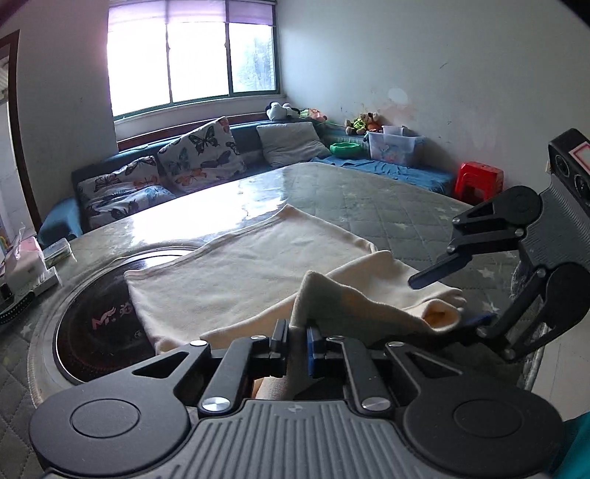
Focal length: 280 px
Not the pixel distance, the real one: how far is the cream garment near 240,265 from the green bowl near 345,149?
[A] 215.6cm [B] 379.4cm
A
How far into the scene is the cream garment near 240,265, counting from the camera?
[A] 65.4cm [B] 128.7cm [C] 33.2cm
C
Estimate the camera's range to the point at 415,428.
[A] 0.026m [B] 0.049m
B
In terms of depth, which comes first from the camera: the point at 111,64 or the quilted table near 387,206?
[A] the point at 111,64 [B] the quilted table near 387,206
B
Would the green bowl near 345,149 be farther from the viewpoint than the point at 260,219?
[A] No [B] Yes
B
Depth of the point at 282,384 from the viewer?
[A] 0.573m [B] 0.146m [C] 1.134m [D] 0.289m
B
